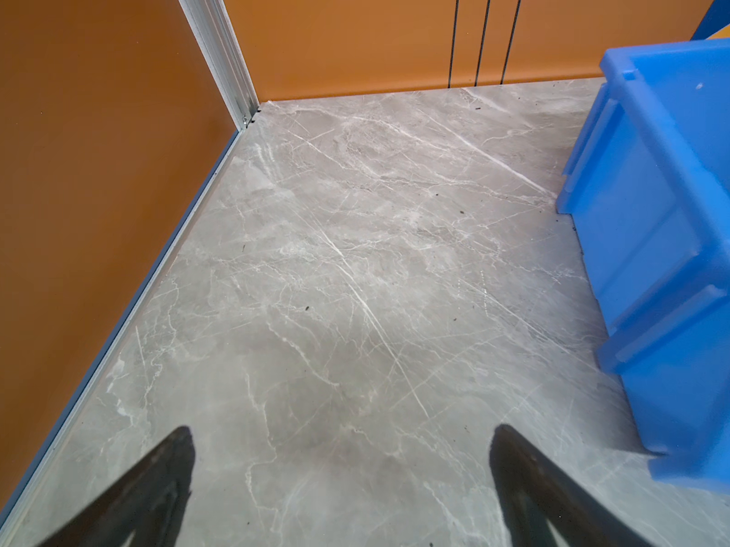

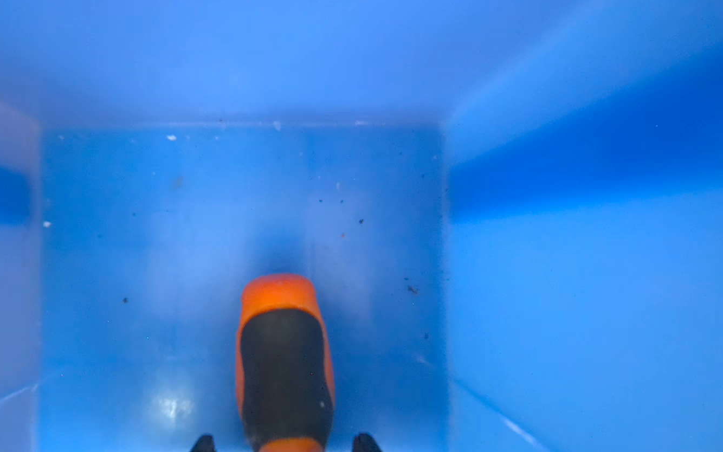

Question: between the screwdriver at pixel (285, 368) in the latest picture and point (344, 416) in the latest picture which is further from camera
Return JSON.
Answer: {"estimate": "point (344, 416) in the latest picture"}

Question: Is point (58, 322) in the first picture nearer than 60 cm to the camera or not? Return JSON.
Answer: {"estimate": true}

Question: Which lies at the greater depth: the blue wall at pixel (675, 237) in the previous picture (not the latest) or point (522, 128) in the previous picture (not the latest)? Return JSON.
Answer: {"estimate": "point (522, 128) in the previous picture (not the latest)"}

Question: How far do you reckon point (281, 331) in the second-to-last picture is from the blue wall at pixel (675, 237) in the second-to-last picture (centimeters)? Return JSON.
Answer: {"estimate_cm": 25.7}

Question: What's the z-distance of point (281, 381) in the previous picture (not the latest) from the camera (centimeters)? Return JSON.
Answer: {"estimate_cm": 23.8}

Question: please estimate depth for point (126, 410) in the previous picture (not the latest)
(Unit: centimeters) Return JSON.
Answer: {"estimate_cm": 23.8}

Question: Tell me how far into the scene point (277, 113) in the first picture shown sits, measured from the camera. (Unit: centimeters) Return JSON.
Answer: {"estimate_cm": 47.0}

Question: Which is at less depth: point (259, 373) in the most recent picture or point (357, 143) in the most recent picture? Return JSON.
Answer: {"estimate": "point (259, 373) in the most recent picture"}

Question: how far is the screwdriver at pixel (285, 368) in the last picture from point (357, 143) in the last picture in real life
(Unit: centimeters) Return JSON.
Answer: {"estimate_cm": 6.5}

